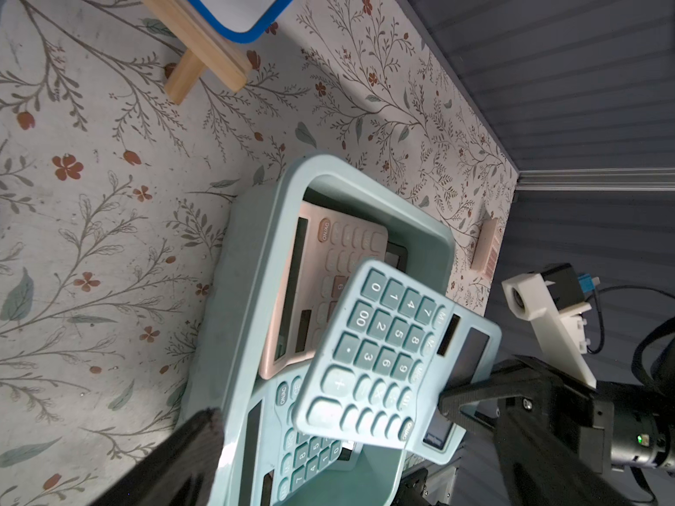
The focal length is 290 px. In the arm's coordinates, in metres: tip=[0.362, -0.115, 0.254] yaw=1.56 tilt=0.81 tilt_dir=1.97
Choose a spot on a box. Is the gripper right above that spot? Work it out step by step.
Box: pixel (250, 288)
Going straight down, the gripper lands at: (172, 285)
Error right in the image ≈ 0.013 m
Error up in the image ≈ 0.020 m
Image right, in the arm's axes = (cos(yaw), sin(yaw)) = (cos(1.56), sin(1.56)) = (0.011, 1.000)
Image up, in the arm's axes = (-sin(yaw), cos(yaw)) = (-1.000, 0.011)
Move = error right × image right + error up × image up = 0.013 × (0.011, 1.000) + 0.020 × (-1.000, 0.011) = (-0.020, 0.013) m
New position = tip + move = (0.362, -0.115) + (-0.020, 0.013) = (0.342, -0.102) m
Distance to move = √((-0.020)² + 0.013²) = 0.024 m
Lined up (within 0.02 m)? 0.024 ≥ 0.02, so no
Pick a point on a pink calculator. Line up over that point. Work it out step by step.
Pink calculator: pixel (327, 269)
Going straight down, the gripper lands at: (172, 285)
Error right in the image ≈ 0.088 m
Error up in the image ≈ 0.017 m
Image right, in the arm's axes = (cos(yaw), sin(yaw)) = (cos(1.56), sin(1.56)) = (0.011, 1.000)
Image up, in the arm's axes = (-sin(yaw), cos(yaw)) = (-1.000, 0.011)
Move = error right × image right + error up × image up = 0.088 × (0.011, 1.000) + 0.017 × (-1.000, 0.011) = (-0.016, 0.088) m
New position = tip + move = (0.362, -0.115) + (-0.016, 0.088) = (0.346, -0.027) m
Distance to move = √((-0.016)² + 0.088²) = 0.089 m
Lined up already (within 0.02 m)? 0.089 ≥ 0.02, so no
